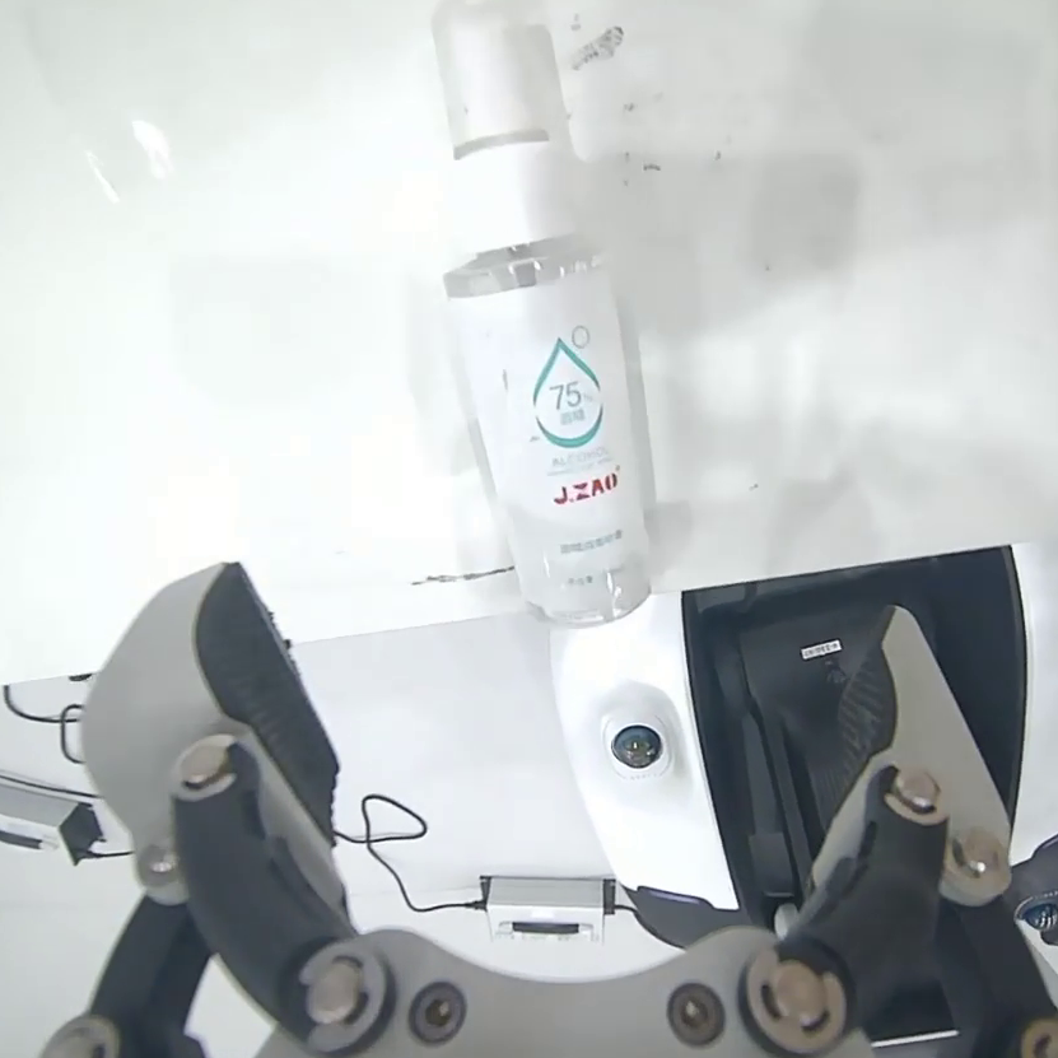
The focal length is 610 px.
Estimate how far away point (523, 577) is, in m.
0.171
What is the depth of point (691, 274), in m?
0.159
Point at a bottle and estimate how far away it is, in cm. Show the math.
Pixel: (530, 304)
Edges: (453, 327), (610, 288)
Span in the image = √((610 - 453)² + (327 - 288)²) = 162 px
Real span ≈ 3.6 cm
Depth = focal length × real span / span in the image = 610 × 3.6 / 162 = 13.6 cm
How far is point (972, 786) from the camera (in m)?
0.090
